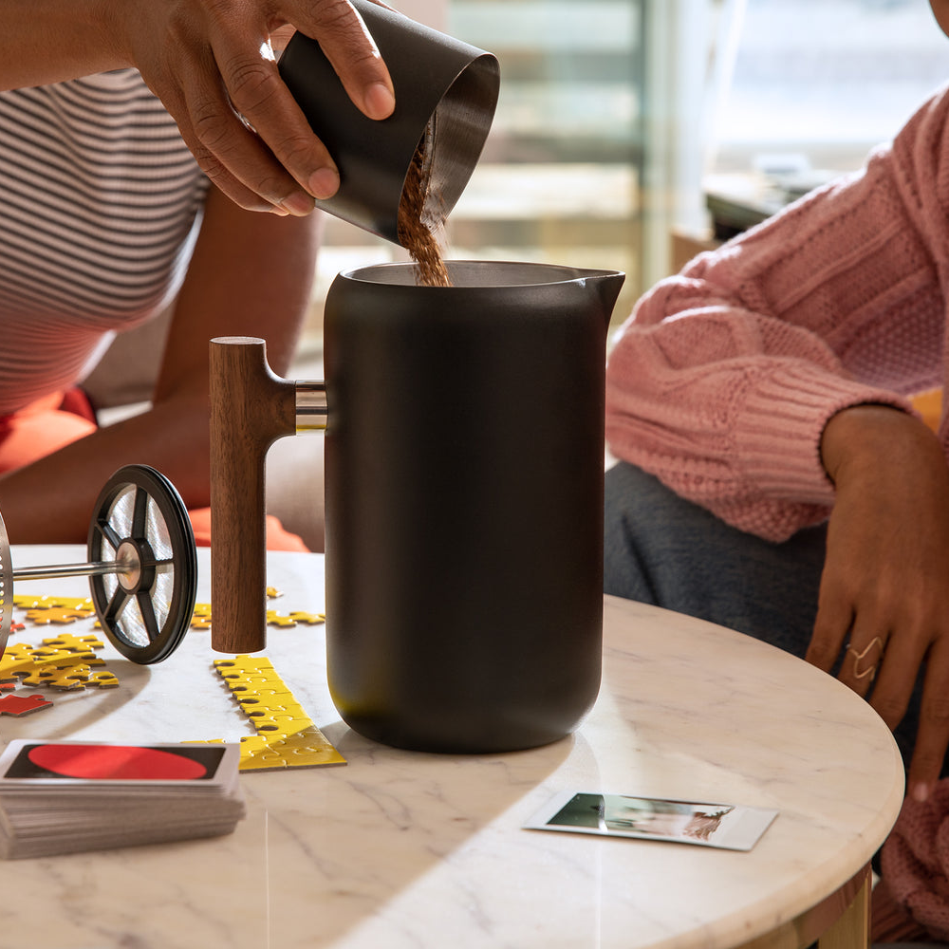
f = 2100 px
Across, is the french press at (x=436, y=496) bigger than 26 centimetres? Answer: No.
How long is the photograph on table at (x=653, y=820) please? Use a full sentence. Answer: From one end to the other, the photograph on table at (x=653, y=820) is roughly 7.8 centimetres.
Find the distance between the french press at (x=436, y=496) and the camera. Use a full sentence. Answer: As far as I can tell, the french press at (x=436, y=496) is 74.1 centimetres from the camera.
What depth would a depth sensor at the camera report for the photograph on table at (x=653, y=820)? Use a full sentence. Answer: The camera sees the photograph on table at (x=653, y=820) at a depth of 71.2 centimetres.
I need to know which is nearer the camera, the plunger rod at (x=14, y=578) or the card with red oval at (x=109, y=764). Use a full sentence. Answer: Between the plunger rod at (x=14, y=578) and the card with red oval at (x=109, y=764), the one that comes first in depth is the card with red oval.
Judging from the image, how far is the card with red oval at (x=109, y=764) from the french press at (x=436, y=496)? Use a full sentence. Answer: The real-world distance between the card with red oval at (x=109, y=764) and the french press at (x=436, y=496) is approximately 14.7 centimetres.
